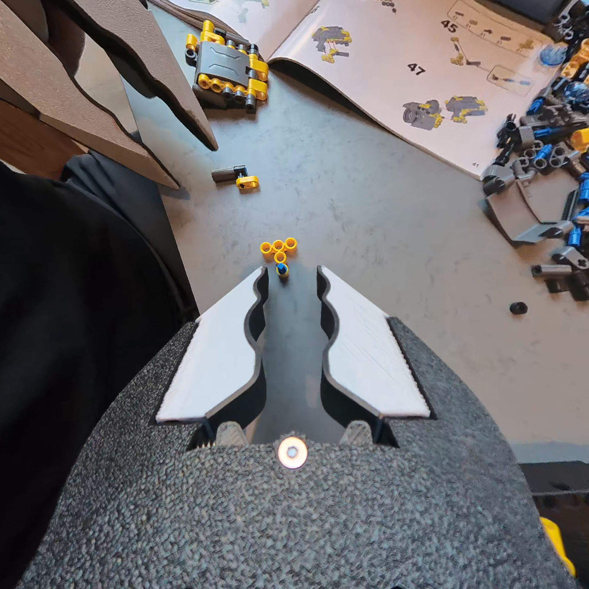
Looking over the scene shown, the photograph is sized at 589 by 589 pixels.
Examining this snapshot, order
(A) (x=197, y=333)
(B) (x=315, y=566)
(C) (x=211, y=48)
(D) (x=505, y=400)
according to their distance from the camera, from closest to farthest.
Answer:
(B) (x=315, y=566) < (A) (x=197, y=333) < (D) (x=505, y=400) < (C) (x=211, y=48)

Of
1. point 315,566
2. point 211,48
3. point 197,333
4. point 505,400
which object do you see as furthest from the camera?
point 211,48

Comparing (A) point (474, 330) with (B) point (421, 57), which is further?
(B) point (421, 57)

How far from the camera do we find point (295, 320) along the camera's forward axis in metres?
0.16

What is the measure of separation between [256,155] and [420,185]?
0.12 metres

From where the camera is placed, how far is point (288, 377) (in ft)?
0.49

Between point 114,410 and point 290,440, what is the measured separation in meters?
0.05

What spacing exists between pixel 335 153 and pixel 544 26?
18.4 cm

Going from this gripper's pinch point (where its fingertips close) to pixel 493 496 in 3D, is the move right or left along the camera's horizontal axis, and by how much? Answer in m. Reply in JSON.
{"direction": "right", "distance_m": 0.040}

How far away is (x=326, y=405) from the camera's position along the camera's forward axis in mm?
77

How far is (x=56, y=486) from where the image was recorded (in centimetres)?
15.9

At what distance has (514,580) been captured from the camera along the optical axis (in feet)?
0.12

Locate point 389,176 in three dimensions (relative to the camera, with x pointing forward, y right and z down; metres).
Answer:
(0.170, 0.066, -0.081)

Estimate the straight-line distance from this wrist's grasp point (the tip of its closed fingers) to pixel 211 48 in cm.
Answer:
16.8

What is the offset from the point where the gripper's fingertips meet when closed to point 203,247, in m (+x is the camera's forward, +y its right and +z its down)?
(0.017, -0.062, -0.018)

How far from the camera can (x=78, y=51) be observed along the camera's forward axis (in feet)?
0.51

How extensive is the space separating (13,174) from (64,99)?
13.4cm

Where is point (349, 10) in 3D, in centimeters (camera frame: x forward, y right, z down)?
(18.0, 4.0, -20.6)

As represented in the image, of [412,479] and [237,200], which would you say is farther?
[237,200]

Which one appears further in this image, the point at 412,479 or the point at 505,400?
the point at 505,400

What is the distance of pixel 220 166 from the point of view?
18.0 cm

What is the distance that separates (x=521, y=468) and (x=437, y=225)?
138mm

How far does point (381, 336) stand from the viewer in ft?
0.29

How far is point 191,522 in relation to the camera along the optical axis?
0.04m

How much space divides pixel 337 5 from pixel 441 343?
251mm

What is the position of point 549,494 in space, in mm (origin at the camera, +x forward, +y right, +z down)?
(102, 106, 83)

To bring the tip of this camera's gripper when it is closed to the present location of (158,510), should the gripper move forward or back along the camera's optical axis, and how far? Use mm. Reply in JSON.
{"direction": "back", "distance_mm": 109}
